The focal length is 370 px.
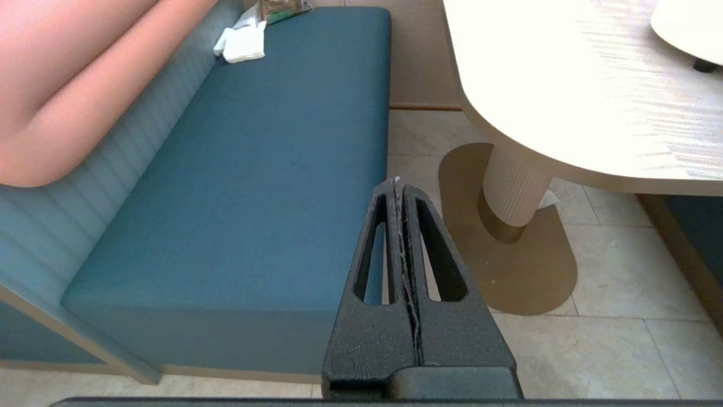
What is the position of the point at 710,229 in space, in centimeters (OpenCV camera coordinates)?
(94.3, 5.8, 98.0)

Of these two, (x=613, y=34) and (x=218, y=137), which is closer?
(x=613, y=34)

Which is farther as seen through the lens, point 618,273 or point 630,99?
point 618,273

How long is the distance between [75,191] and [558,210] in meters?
1.278

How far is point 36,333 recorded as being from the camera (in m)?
0.729

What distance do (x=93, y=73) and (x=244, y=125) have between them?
0.314m

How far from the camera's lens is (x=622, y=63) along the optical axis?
466mm

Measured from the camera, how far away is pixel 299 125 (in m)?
0.866

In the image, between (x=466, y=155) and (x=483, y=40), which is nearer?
(x=483, y=40)

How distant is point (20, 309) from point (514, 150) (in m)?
0.809

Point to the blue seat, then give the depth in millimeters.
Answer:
[243,187], 743 millimeters

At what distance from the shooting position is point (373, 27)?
1.176 metres

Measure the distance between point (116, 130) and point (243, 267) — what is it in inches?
15.94

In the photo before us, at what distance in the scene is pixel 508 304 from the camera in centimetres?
96.1

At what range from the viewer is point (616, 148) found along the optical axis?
0.360 metres

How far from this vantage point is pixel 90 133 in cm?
61.4

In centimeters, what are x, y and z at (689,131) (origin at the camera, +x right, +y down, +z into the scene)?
(33.8, -7.9, 37.3)

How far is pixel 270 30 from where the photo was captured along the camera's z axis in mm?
1201
